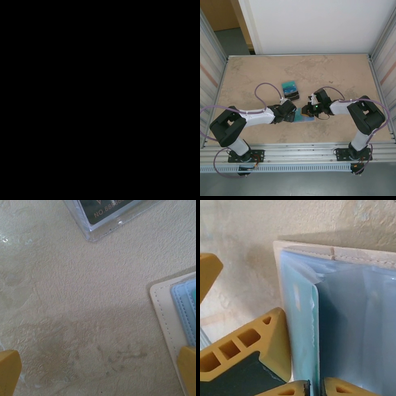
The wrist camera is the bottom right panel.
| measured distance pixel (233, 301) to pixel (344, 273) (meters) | 0.19 |
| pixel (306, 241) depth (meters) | 0.12 |
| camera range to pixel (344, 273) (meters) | 0.10 |
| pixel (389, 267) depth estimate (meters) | 0.08 |
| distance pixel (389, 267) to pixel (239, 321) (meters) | 0.21 |
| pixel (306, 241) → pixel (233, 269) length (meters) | 0.13 |
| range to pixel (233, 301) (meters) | 0.26 |
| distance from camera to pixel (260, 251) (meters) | 0.17 |
